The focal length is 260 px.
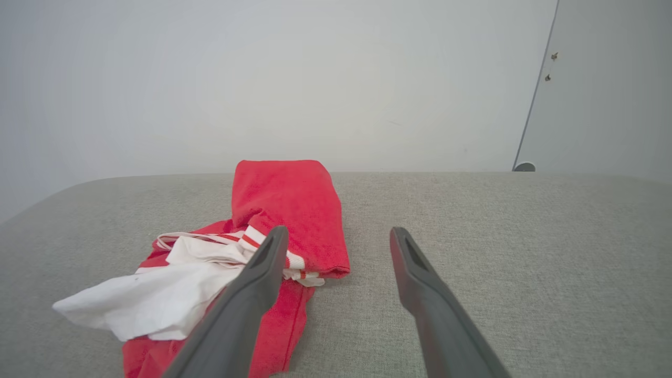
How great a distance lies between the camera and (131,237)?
1.004ft

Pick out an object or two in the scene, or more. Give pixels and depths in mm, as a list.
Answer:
- garment (289,193): 207 mm

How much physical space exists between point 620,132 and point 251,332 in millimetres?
732

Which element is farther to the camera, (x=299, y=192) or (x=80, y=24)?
(x=80, y=24)

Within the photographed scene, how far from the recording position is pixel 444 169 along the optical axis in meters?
0.565

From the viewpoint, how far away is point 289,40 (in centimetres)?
48.6

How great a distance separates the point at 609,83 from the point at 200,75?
791mm

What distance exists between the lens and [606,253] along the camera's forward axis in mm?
215

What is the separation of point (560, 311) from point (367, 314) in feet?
0.451

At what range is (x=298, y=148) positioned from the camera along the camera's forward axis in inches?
23.46

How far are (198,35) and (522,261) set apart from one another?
2.066ft

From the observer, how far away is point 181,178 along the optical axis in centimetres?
45.7

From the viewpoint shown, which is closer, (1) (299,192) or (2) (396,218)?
(1) (299,192)

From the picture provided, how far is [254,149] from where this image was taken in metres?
0.615

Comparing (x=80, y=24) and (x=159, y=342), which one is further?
(x=80, y=24)

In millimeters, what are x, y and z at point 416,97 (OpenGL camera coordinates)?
(158, 175, -502)

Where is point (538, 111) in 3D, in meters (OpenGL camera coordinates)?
(0.394, 0.148, -0.490)

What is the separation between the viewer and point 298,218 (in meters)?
0.190
